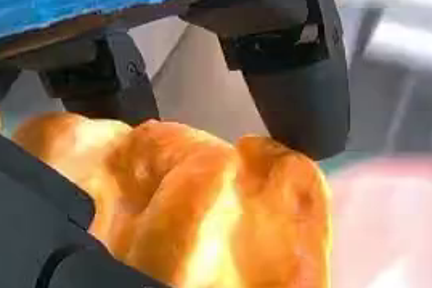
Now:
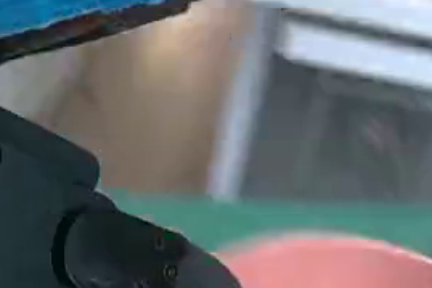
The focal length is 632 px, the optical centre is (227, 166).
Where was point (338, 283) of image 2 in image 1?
[426, 214]
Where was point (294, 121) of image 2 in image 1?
[377, 113]
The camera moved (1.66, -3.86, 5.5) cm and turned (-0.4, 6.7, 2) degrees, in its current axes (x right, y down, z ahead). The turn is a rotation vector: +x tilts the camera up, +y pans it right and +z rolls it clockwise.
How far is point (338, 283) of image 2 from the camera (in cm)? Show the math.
Match in image 1: (426, 214)
Lens distortion: small
Corrected for the turn = (426, 214) rotated by (0.4, -6.7, -2) degrees = (349, 203)
Disparity in y = 203 − 283 = -80 px
Pixels from centre = 203 − 166 = 37 px
Depth = (focal length × move down − pixels from centre × move ahead) ÷ disparity = (632 × (-3.86) − 37 × 5.5) ÷ (-80) = (-2439.52 − 203.5) ÷ (-80) = -2643.02 ÷ (-80) = 33.0 cm
